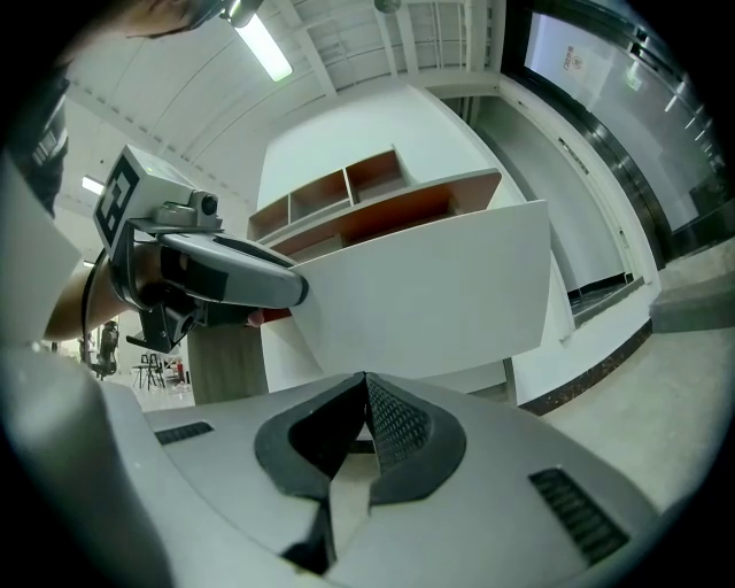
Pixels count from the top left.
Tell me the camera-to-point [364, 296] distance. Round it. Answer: 12 cm.
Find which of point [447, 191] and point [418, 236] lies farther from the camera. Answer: Point [447, 191].
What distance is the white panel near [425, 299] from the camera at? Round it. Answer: 12 cm.
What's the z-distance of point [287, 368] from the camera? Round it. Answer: 71 cm.
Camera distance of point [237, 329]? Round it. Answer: 60 cm.
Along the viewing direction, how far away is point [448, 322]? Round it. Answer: 12 cm.
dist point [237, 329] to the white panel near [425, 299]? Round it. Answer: 76 cm.
